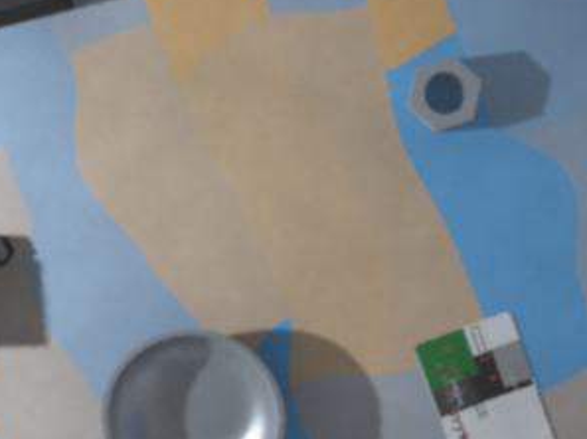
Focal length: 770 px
the card at (487, 402) depth from viewpoint (m): 0.40
range to the bowl at (192, 418) (m): 0.41
point (105, 372) range from camera (m): 0.42
estimated 3D distance, point (66, 356) to the card at (487, 402) (m): 0.23
distance from camera to the nut at (461, 78) (m): 0.37
sensor-to-point (66, 356) distance (m): 0.42
